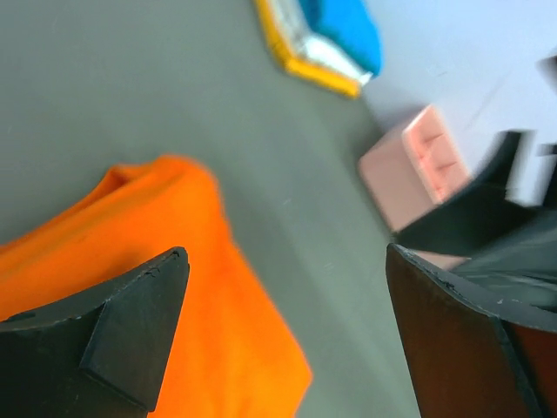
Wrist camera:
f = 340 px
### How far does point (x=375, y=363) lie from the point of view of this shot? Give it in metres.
0.380 m

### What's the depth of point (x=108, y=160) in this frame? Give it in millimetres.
234 mm

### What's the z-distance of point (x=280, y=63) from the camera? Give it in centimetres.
43.5 cm

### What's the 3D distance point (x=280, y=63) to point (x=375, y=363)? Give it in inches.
15.0 in

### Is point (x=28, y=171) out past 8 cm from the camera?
yes

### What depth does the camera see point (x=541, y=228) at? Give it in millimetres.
169 mm

